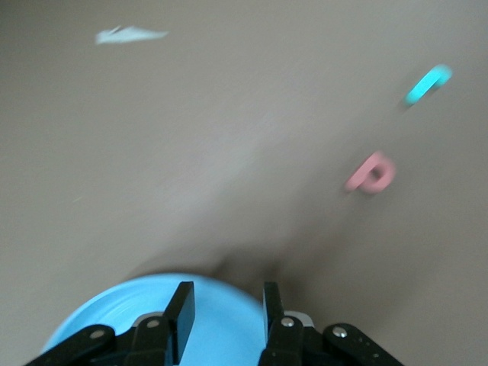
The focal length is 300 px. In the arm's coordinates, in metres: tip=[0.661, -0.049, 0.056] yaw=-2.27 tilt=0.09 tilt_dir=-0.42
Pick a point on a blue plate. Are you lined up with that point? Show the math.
Blue plate: at (114, 313)
Going straight down, the gripper lands at: (235, 266)
Error right in the image ≈ -0.091 m
Error up in the image ≈ -0.030 m
Image right, in the arm's axes = (cos(yaw), sin(yaw)) = (cos(-2.27), sin(-2.27)) = (-0.644, -0.765)
Image up, in the arm's axes = (-sin(yaw), cos(yaw)) = (0.765, -0.644)
Move = error right × image right + error up × image up = -0.091 × (-0.644, -0.765) + (-0.030) × (0.765, -0.644) = (0.036, 0.089) m
New position = tip + move = (0.661, -0.049) + (0.036, 0.089) = (0.697, 0.040) m
Length of the move = √(0.036² + 0.089²) = 0.096 m
Lined up (within 0.02 m)? 0.096 ≥ 0.02, so no
